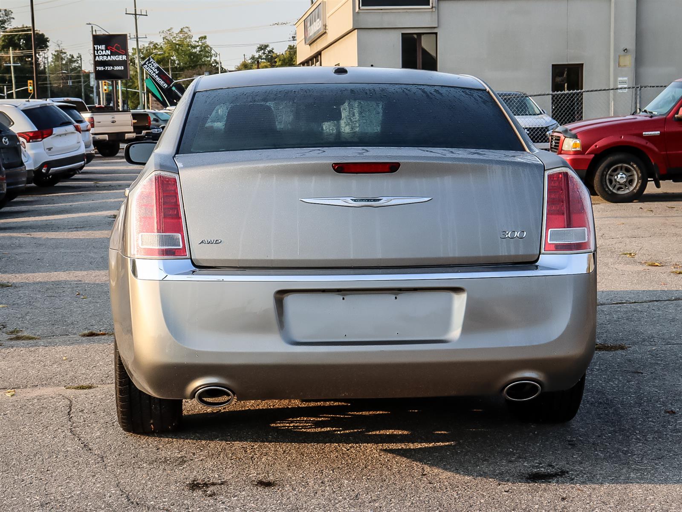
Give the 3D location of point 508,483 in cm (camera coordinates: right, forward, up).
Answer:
(65, 350, -88)

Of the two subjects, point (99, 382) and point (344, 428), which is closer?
point (344, 428)

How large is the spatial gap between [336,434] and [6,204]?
42.2 ft

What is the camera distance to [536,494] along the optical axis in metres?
3.40

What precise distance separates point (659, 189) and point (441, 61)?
1838 cm

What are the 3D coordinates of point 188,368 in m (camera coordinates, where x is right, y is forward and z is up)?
(-0.57, 3.36, -0.42)

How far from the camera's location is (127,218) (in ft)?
11.8

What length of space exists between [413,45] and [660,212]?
22.9 m

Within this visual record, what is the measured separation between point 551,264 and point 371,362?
2.62ft

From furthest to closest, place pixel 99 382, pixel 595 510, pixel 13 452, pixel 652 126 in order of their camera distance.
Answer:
pixel 652 126 > pixel 99 382 > pixel 13 452 > pixel 595 510

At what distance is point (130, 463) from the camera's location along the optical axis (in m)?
3.74

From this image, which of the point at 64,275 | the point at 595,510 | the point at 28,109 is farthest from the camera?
the point at 28,109

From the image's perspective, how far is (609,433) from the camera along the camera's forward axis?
13.3 feet

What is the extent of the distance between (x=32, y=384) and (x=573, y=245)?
304 cm

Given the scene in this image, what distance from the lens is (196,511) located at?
10.7ft

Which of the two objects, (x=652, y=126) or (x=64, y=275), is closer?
(x=64, y=275)

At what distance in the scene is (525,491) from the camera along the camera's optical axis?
3424 millimetres

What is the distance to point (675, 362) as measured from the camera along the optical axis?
5211 mm

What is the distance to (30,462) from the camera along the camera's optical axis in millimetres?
3775

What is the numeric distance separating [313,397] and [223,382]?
351mm

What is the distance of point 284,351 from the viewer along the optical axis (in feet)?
10.9

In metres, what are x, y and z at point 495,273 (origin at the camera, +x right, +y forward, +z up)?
(0.58, 3.39, -0.07)

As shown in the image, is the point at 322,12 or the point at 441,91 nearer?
the point at 441,91
